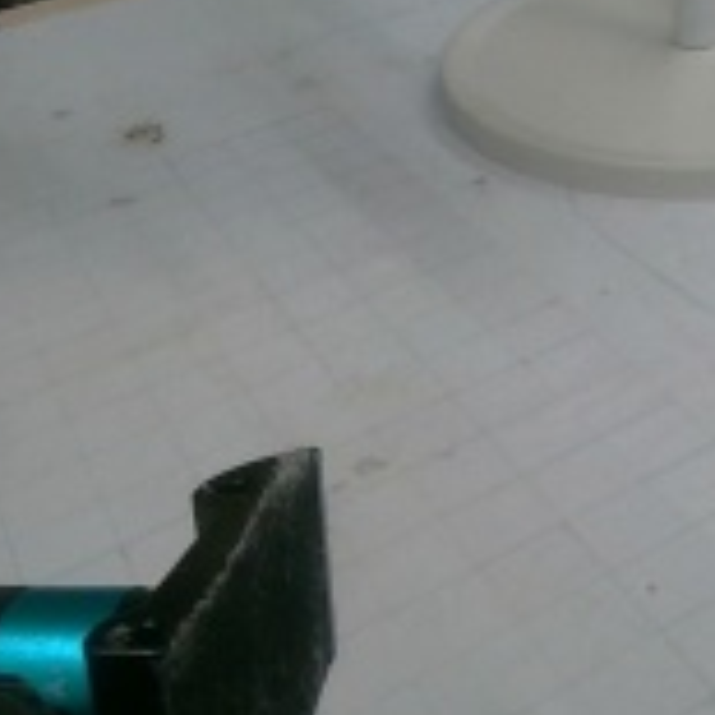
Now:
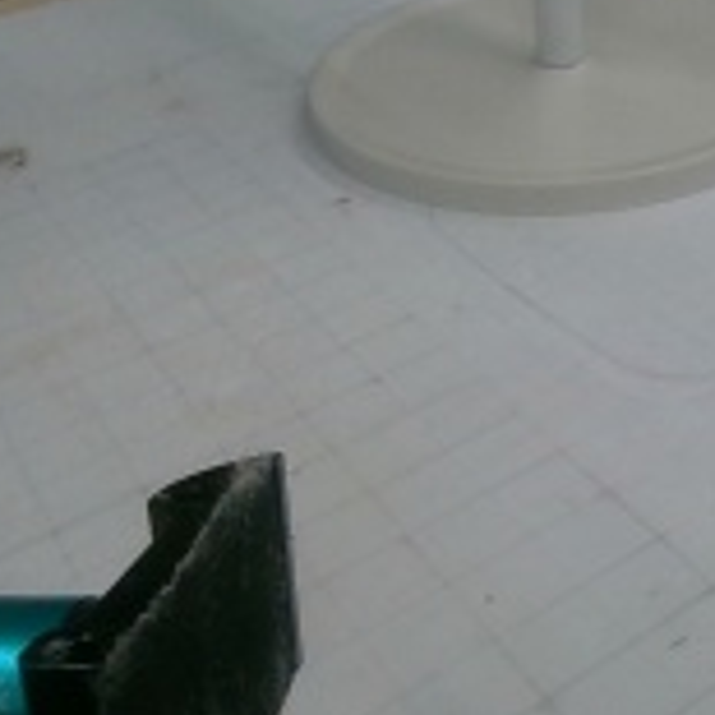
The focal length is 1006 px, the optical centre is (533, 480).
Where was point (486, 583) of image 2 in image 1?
[649, 573]
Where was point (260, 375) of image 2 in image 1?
[407, 355]
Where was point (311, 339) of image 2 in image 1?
[456, 320]
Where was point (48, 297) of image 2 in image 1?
[192, 272]
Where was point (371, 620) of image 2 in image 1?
[533, 605]
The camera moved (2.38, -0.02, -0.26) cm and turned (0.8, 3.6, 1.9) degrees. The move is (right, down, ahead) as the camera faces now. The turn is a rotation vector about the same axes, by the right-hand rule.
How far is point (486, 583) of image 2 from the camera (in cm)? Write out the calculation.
Match in image 1: (649, 573)
Lens distortion: small
Without the rotation = (649, 573) rotated by (-0.8, -3.6, -1.9) degrees = (589, 584)
Shift in x = 589 - 486 = 103 px
Pixels from centre = 589 - 533 = 56 px
Depth = (focal length × move right - pixels from centre × move ahead) / shift = (1006 × 2.38 - 56 × (-0.26)) / 103 = (2394.28 - (-14.56)) / 103 = 2408.84 / 103 = 23.4 cm
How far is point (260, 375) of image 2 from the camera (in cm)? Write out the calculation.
Match in image 1: (407, 355)
Lens distortion: small
Without the rotation = (407, 355) rotated by (-0.8, -3.6, -1.9) degrees = (339, 373)
Shift in x = 339 - 260 = 79 px
Pixels from centre = 339 - 533 = -194 px
Depth = (focal length × move right - pixels from centre × move ahead) / shift = (1006 × 2.38 - (-194) × (-0.26)) / 79 = (2394.28 - 50.44) / 79 = 2343.84 / 79 = 29.7 cm
